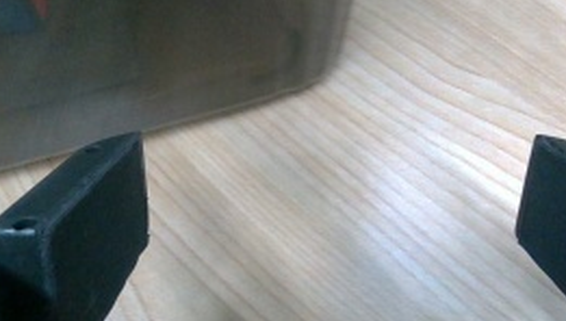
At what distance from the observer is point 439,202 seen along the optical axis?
143mm

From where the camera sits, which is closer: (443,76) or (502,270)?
(502,270)

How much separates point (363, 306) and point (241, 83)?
79 millimetres

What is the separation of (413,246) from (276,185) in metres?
0.044

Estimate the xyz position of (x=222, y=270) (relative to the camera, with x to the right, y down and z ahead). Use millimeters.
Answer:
(-17, 30, 132)

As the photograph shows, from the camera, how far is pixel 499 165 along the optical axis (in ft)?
0.493

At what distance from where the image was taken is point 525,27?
0.188 meters

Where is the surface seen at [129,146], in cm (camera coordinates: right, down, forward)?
(-2.9, -0.3, 8.8)

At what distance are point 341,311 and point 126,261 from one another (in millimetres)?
62

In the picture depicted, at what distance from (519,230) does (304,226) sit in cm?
6.0

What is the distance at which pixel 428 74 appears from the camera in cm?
17.3

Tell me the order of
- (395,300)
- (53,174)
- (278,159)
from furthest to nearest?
(278,159), (395,300), (53,174)

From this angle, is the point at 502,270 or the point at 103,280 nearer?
the point at 103,280

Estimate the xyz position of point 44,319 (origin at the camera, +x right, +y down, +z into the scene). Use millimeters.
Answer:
(-33, 22, 65)

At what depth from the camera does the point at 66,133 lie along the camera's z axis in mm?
144

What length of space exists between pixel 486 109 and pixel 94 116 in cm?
13.1

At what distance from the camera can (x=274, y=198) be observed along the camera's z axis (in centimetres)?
14.5

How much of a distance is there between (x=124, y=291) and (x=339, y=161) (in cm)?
7.4

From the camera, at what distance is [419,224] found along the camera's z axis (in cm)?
13.9

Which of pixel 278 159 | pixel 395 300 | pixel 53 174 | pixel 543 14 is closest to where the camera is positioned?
pixel 53 174

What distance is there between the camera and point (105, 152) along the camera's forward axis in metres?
0.085

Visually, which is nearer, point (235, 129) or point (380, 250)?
point (380, 250)

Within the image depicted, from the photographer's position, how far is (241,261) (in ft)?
0.439
